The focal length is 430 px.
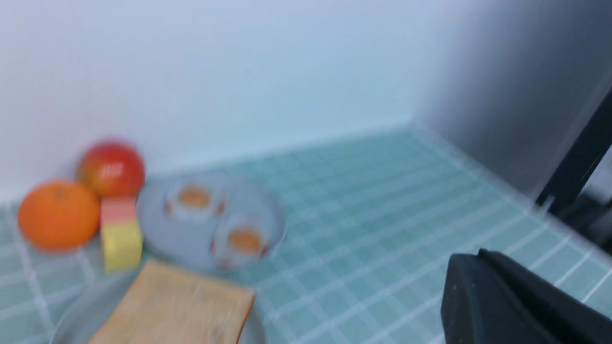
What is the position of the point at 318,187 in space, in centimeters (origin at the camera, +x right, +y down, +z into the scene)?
(1.6, 1.6, 70.6)

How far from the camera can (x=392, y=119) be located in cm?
94.6

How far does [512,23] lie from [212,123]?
0.783 m

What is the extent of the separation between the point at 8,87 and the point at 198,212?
0.249 m

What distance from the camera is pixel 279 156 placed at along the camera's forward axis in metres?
0.748

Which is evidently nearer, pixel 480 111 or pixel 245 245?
pixel 245 245

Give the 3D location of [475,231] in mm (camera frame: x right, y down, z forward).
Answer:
(275, 90, 715)

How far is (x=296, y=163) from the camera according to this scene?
0.748m

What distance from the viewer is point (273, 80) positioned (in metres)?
0.668

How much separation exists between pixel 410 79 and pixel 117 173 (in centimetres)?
61.9

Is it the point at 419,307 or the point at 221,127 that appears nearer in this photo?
the point at 419,307

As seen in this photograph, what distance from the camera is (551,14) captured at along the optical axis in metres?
1.114

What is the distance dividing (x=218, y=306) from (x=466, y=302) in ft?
1.179

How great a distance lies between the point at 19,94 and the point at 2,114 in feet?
0.092

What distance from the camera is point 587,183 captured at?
808mm

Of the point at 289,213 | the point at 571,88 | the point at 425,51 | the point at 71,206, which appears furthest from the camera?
the point at 571,88

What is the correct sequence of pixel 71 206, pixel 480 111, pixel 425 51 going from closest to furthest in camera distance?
1. pixel 71 206
2. pixel 425 51
3. pixel 480 111

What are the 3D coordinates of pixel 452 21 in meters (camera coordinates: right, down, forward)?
(0.285, -0.312, 0.866)

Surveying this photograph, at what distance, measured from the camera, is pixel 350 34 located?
0.712 metres

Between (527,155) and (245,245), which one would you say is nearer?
(245,245)

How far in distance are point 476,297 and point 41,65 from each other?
1.652 feet

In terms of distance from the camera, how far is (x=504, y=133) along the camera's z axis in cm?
140.7

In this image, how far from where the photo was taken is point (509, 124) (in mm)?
1395
